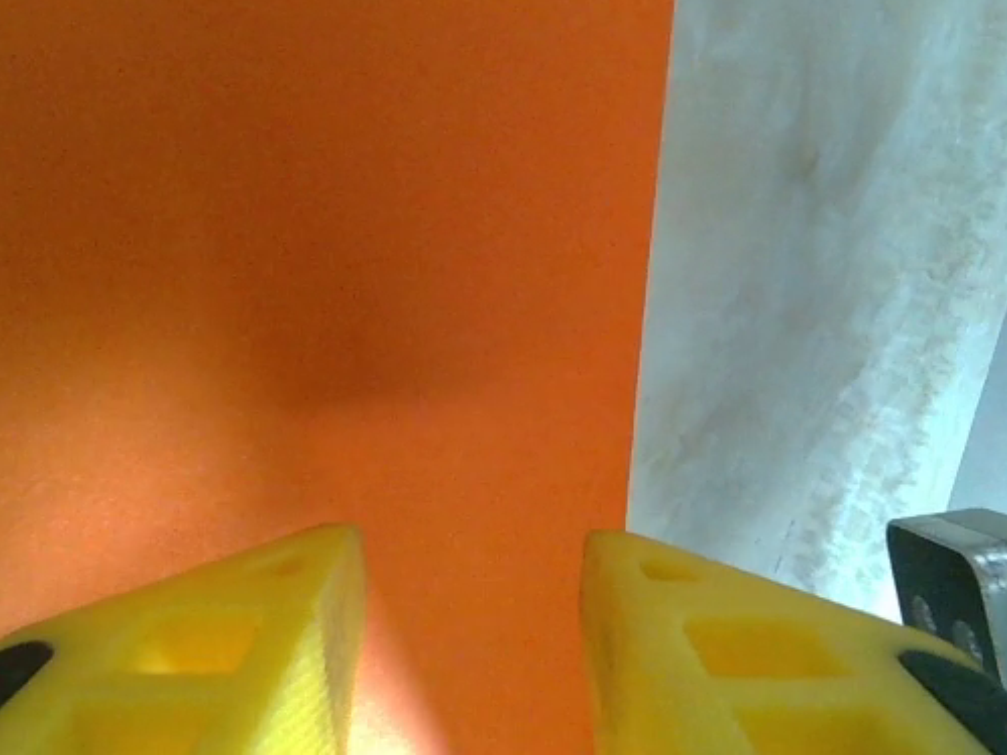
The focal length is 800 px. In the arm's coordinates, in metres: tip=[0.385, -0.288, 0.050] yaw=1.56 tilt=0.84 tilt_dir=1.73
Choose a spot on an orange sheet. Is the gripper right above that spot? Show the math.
Orange sheet: at (245, 210)
Going straight down, the gripper lands at: (334, 482)
Offset right in the image ≈ -0.009 m
Offset up in the image ≈ 0.040 m
Image right, in the arm's axes = (cos(yaw), sin(yaw)) = (cos(1.56), sin(1.56)) = (0.011, 1.000)
Image up, in the arm's axes = (-sin(yaw), cos(yaw)) = (-1.000, 0.011)
Move = offset right × image right + offset up × image up = -0.009 × (0.011, 1.000) + 0.040 × (-1.000, 0.011) = (-0.040, -0.009) m
Goal = tip + move = (0.385, -0.288) + (-0.040, -0.009) = (0.345, -0.297) m
Distance to move = √((-0.040)² + (-0.009)²) = 0.041 m
Lined up (within 0.02 m)? 0.041 ≥ 0.02, so no
